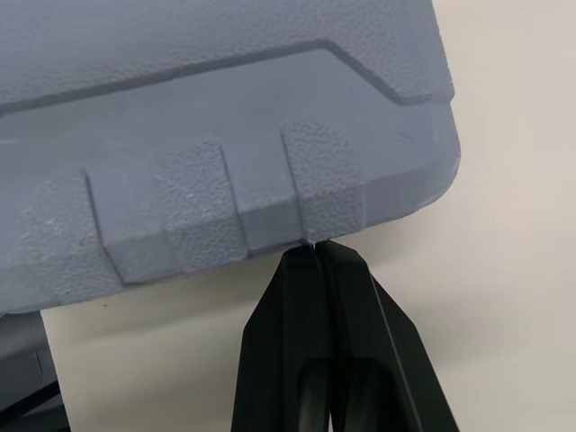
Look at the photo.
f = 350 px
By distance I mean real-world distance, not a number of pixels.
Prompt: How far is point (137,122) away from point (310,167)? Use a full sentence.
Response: Point (310,167) lies at a distance from point (137,122) of about 1.4 in.

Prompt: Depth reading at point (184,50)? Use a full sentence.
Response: In this image, the depth of point (184,50) is roughly 2.7 in.

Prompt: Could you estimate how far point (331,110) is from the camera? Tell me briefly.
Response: The camera sees point (331,110) at a depth of 2.8 in.

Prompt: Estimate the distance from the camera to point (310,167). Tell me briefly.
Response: Point (310,167) has a depth from the camera of 2.7 in.

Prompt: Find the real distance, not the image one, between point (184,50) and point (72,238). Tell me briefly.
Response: Going straight from point (184,50) to point (72,238) covers 1.6 in.

